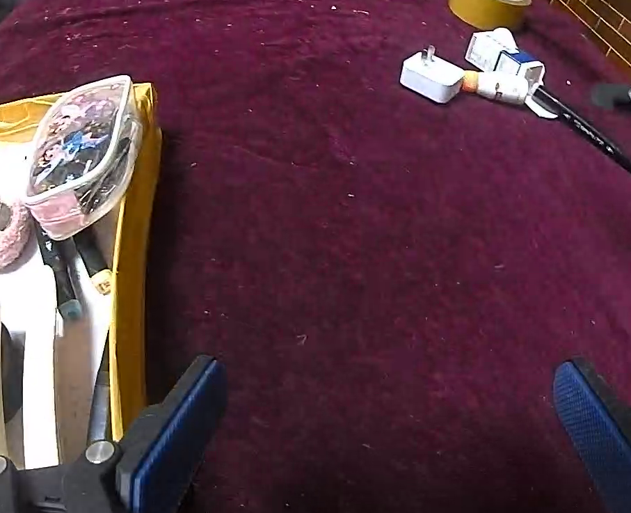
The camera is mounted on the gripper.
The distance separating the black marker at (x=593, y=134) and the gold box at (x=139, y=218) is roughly 0.399 m.
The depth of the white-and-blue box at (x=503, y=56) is 0.366 m.
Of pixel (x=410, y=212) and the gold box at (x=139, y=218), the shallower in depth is the gold box at (x=139, y=218).
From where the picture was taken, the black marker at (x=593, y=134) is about 0.343 m away.
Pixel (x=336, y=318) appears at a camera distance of 0.228 m.
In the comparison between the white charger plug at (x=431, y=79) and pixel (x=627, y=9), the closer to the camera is the white charger plug at (x=431, y=79).
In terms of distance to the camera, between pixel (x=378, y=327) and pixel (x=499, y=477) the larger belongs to pixel (x=378, y=327).
